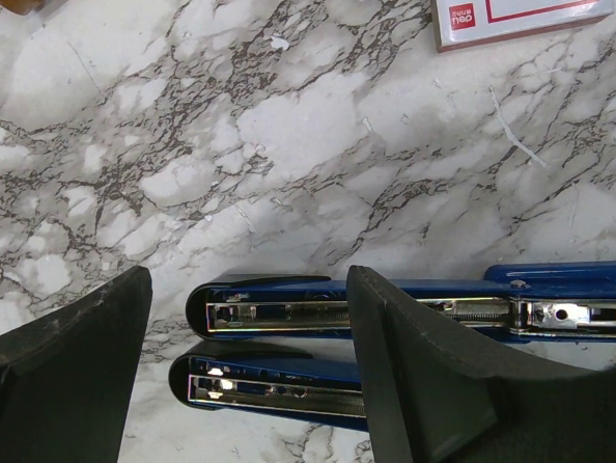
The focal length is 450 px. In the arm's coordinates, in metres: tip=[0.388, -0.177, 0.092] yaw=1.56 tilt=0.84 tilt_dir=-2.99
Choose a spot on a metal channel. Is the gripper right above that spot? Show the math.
Metal channel: pixel (215, 390)
Where the gripper would land: (283, 250)
Error right in the picture ≈ -0.028 m
Error up in the picture ≈ -0.063 m
Picture right, in the arm's axes = (cos(yaw), sin(yaw)) = (cos(1.56), sin(1.56)) = (0.011, 1.000)
Picture up, in the arm's axes = (-sin(yaw), cos(yaw)) = (-1.000, 0.011)
Move = error right × picture right + error up × picture up = -0.028 × (0.011, 1.000) + (-0.063) × (-1.000, 0.011) = (0.063, -0.029) m
Target = tip + move = (0.388, -0.177) + (0.063, -0.029) = (0.451, -0.206) m
Distance to move = √(0.063² + (-0.029)²) = 0.069 m
Lined up (within 0.02 m)? 0.069 ≥ 0.02, so no
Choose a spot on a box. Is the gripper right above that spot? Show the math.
Box: pixel (499, 1)
Where the gripper would land: (283, 250)
Error right in the picture ≈ 0.094 m
Error up in the picture ≈ 0.108 m
Picture right, in the arm's axes = (cos(yaw), sin(yaw)) = (cos(1.56), sin(1.56)) = (0.011, 1.000)
Picture up, in the arm's axes = (-sin(yaw), cos(yaw)) = (-1.000, 0.011)
Move = error right × picture right + error up × picture up = 0.094 × (0.011, 1.000) + 0.108 × (-1.000, 0.011) = (-0.107, 0.095) m
Target = tip + move = (0.388, -0.177) + (-0.107, 0.095) = (0.281, -0.082) m
Distance to move = √((-0.107)² + 0.095²) = 0.143 m
Lined up (within 0.02 m)? 0.143 ≥ 0.02, so no
